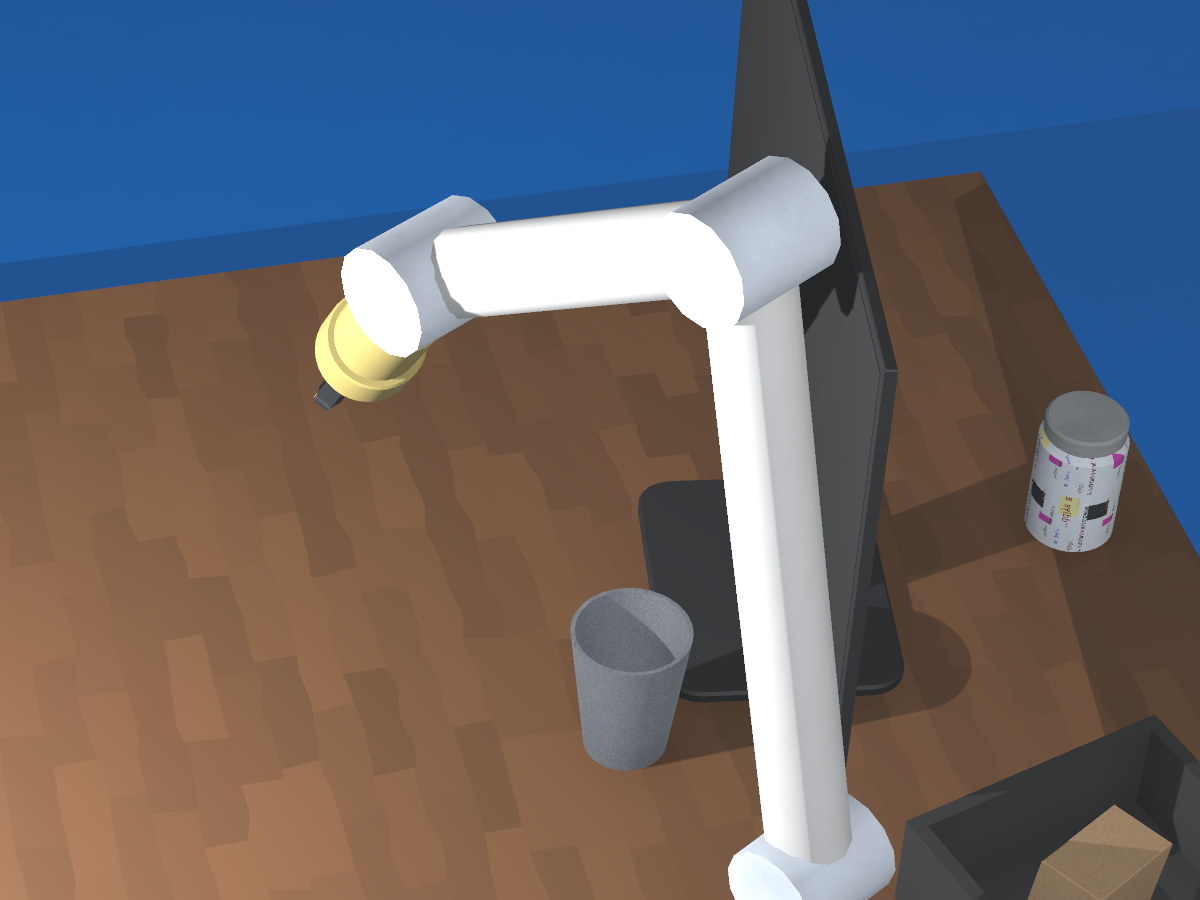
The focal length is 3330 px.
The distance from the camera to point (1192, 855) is 7.3 ft.
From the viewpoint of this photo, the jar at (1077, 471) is 7.8 ft away.
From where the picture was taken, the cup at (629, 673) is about 7.2 ft away.
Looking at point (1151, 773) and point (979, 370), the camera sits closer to point (1151, 773).
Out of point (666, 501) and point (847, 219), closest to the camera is point (847, 219).
